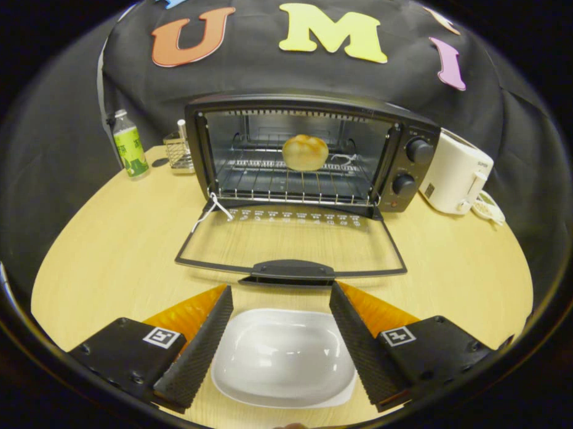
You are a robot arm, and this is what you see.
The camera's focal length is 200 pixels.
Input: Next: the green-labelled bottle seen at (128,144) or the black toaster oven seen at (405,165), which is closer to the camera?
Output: the black toaster oven
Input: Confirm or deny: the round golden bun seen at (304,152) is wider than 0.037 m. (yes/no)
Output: yes
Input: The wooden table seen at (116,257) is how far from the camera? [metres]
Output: about 0.225 m
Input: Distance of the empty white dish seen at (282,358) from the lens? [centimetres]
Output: about 14.4 cm
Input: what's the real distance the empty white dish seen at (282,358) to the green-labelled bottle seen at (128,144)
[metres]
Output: about 0.508 m
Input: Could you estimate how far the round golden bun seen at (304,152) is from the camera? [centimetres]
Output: about 26.8 cm
